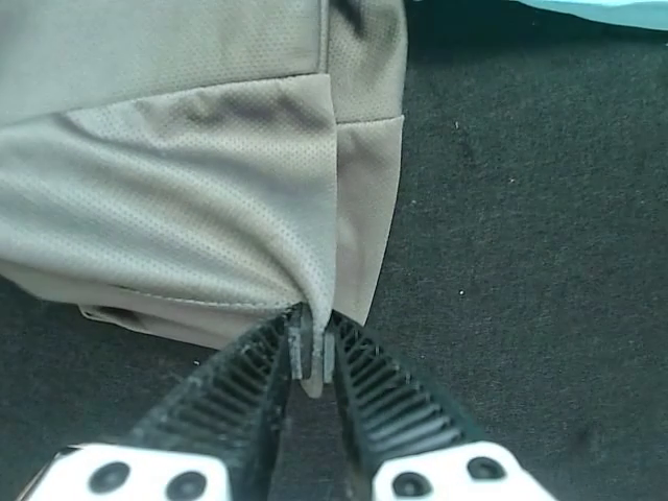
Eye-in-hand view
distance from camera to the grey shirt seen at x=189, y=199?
0.140 meters.
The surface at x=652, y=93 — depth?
0.173 meters.
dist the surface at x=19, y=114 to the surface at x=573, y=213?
0.198 meters.
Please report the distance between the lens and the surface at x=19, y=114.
0.150 meters.
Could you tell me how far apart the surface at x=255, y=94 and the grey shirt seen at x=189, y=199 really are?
0.039 meters.
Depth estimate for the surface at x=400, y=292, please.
0.190 meters.
